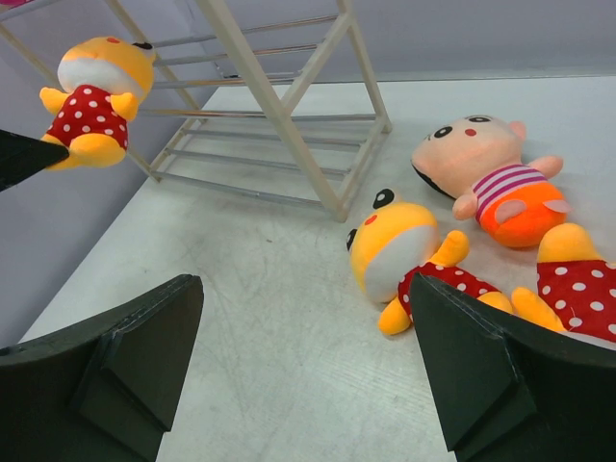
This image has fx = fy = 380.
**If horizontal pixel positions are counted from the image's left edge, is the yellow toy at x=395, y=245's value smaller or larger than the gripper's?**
Larger.

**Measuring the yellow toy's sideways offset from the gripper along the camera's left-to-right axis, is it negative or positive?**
Positive.

